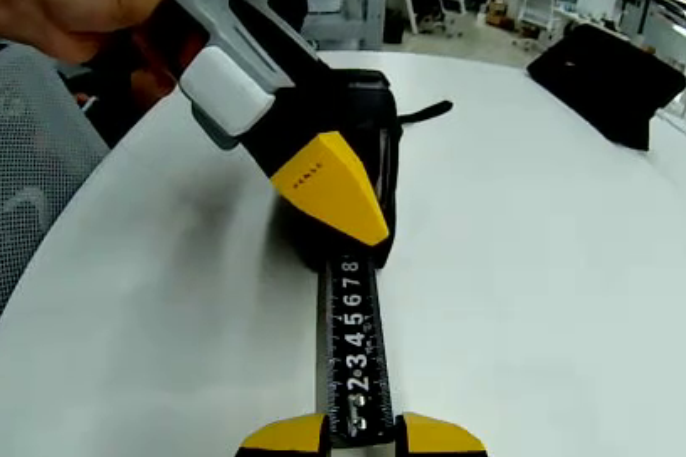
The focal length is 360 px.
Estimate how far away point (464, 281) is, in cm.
18.5
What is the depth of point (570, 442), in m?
0.12
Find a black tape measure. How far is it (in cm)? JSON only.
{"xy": [353, 348], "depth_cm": 12.9}
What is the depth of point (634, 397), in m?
0.13
